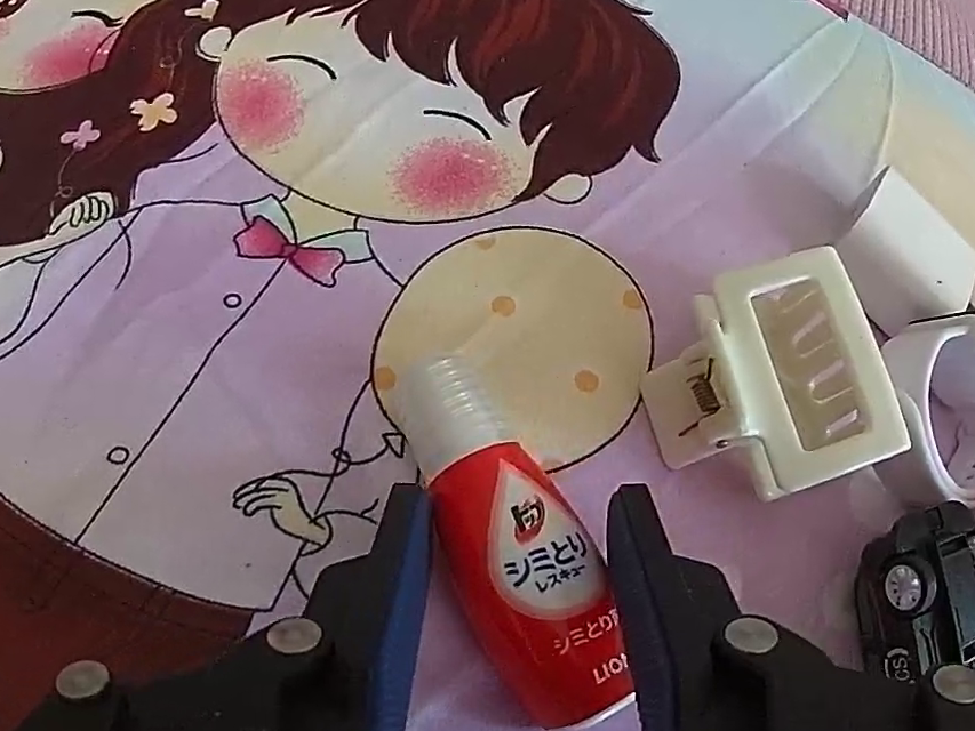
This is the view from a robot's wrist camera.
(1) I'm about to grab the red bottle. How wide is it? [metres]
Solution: 0.023 metres
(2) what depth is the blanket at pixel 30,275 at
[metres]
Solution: 0.133 metres
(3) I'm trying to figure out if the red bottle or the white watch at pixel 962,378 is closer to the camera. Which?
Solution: the red bottle
